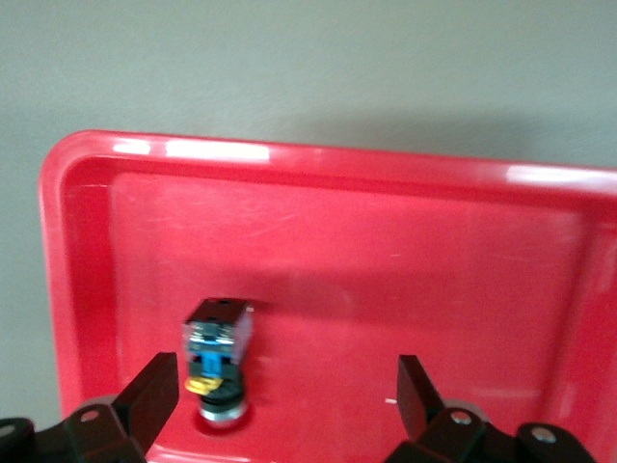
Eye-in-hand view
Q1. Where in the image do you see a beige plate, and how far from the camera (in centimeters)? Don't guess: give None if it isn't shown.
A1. None

Q2. Where in the image do you see a red tray, and how far from the camera (in centimeters)? Don't guess: give None if it isn't shown.
A2. (405, 251), 22 cm

